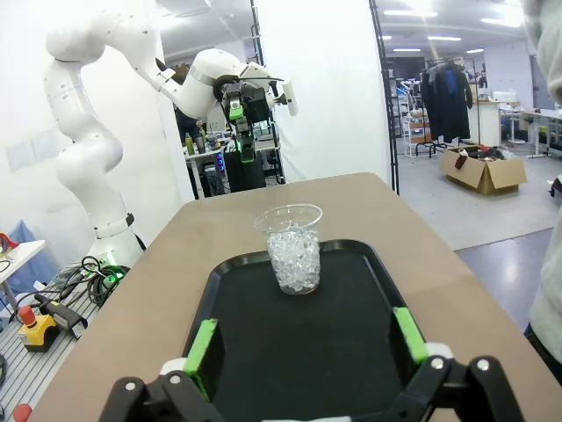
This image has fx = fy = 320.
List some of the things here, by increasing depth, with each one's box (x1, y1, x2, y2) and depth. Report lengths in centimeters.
1. clear plastic cup: [255, 204, 323, 295]; 39.4 cm
2. cardboard box: [440, 149, 527, 195]; 262.7 cm
3. black jacket: [422, 64, 472, 143]; 361.9 cm
4. clothes rack: [419, 57, 481, 154]; 438.4 cm

